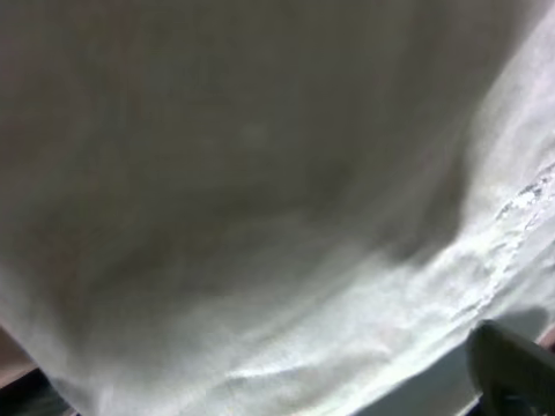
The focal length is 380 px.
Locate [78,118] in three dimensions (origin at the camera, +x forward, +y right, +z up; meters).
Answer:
(0.066, -0.034, 0.015)

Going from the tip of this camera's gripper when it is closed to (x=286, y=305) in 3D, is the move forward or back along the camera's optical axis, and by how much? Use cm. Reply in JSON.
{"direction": "forward", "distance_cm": 2.2}

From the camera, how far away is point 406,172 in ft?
0.373

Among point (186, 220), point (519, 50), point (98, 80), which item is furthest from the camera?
point (519, 50)

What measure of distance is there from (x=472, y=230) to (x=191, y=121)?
0.416ft

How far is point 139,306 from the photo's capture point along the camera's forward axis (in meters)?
0.090

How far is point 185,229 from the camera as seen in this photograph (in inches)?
3.40

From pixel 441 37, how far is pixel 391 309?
0.103m

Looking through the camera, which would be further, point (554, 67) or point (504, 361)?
point (554, 67)

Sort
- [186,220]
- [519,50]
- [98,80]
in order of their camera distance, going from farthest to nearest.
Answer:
1. [519,50]
2. [186,220]
3. [98,80]

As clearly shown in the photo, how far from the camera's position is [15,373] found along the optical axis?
0.085m

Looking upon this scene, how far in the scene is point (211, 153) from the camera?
3.15 inches

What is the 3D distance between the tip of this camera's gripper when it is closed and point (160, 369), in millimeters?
38

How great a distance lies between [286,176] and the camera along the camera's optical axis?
9.3 cm

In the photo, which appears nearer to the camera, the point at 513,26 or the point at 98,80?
the point at 98,80

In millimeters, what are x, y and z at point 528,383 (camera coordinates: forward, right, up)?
(67, 47, -33)

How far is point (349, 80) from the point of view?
8.7 centimetres

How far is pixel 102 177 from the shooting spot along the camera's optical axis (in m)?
0.072

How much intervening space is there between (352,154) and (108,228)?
6.1cm

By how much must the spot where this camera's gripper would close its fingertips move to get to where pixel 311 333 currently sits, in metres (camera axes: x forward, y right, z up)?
(0.037, 0.007, -0.010)

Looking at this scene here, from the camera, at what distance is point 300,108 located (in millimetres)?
85

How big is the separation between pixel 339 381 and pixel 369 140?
0.368 ft

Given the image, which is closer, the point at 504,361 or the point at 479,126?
the point at 504,361

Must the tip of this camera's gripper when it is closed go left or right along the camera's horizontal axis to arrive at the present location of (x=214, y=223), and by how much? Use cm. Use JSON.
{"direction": "left", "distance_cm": 2.0}

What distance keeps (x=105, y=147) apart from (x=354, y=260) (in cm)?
8.3

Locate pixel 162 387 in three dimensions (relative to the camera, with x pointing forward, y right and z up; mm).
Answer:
(106, -32, -50)

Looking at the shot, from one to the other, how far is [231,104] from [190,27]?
16mm
